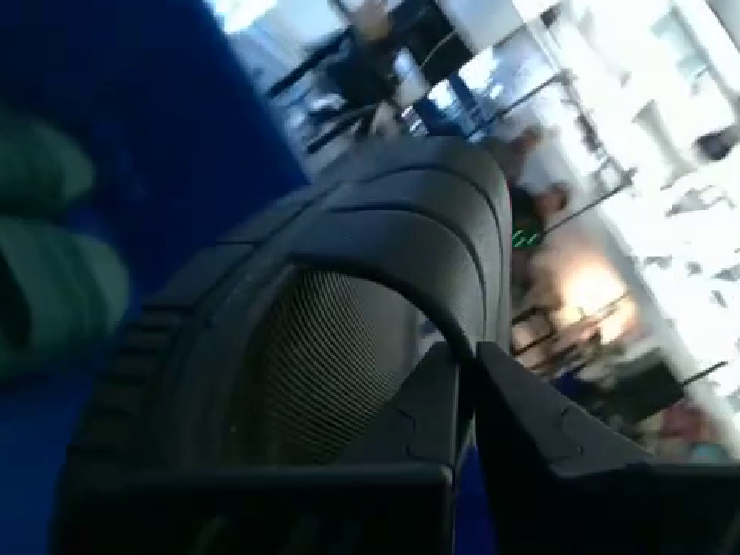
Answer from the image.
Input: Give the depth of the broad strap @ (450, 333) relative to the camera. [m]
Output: 0.097
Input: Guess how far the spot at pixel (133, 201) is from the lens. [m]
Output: 0.511
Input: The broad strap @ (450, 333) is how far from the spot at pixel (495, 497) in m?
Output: 0.031
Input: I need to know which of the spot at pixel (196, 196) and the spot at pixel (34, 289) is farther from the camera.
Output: spot at pixel (196, 196)
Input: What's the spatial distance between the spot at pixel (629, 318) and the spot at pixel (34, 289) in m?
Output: 4.269
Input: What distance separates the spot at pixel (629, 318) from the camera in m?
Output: 3.924
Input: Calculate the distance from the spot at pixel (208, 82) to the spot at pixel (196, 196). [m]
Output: 0.105
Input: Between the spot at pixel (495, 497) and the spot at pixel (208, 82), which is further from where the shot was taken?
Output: spot at pixel (208, 82)
